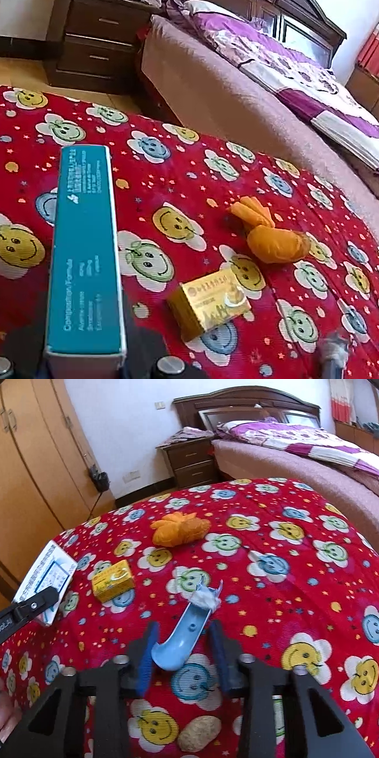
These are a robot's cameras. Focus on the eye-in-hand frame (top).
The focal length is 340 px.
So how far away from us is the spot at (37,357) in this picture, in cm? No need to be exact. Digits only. 7
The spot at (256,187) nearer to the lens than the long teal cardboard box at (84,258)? No
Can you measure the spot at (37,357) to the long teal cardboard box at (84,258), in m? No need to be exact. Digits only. 0.03
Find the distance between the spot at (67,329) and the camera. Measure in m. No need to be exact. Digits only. 0.07
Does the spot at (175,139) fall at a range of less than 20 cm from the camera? No
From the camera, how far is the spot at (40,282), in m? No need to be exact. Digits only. 0.14
